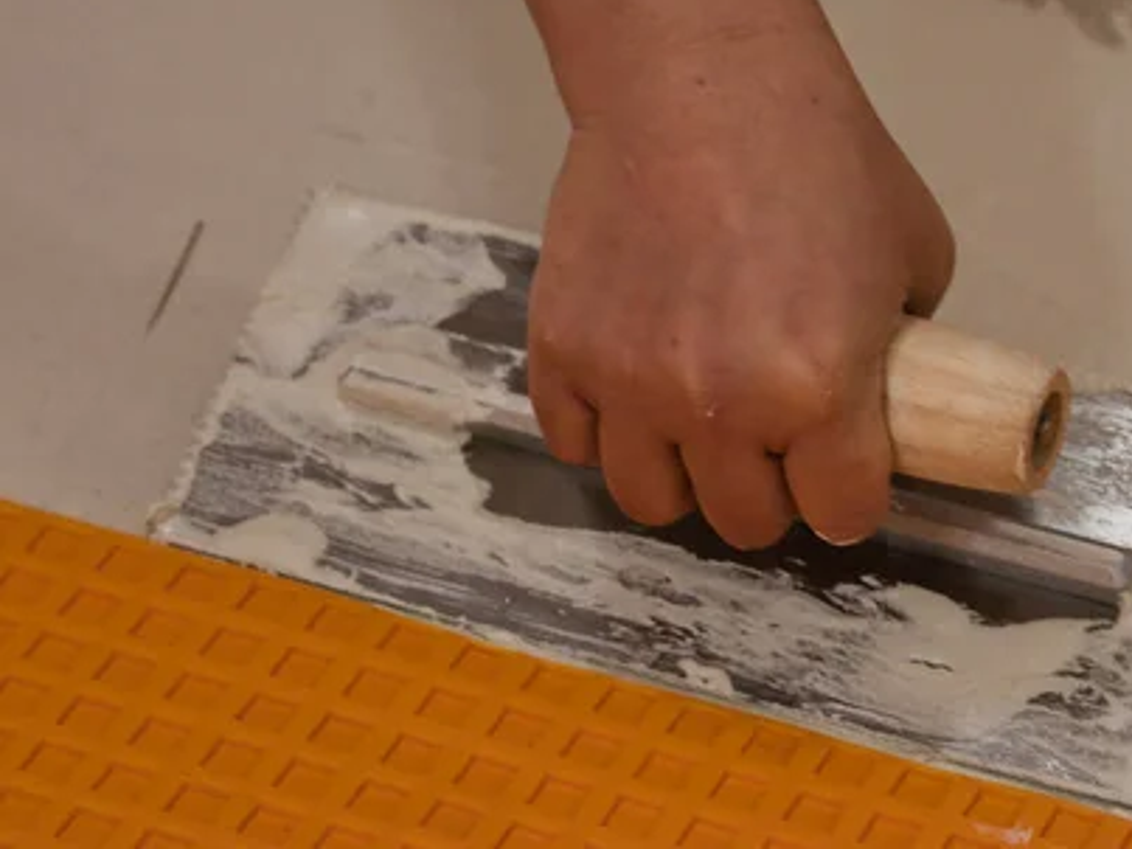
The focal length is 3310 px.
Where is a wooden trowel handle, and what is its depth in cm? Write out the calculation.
Pixel: (973, 411)
Edge pixels: (886, 364), (1057, 456)
Apparent span = √((1057 - 886)² + (456 - 364)²) = 194 px
Actual span ≈ 4.4 cm
Depth = focal length · actual span / apparent span = 3310 · 4.4 / 194 = 75.1 cm
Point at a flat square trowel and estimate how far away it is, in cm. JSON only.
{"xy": [872, 642], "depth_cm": 82.5}
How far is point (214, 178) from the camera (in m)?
0.982
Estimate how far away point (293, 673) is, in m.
0.833
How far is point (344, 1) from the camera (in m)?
1.026
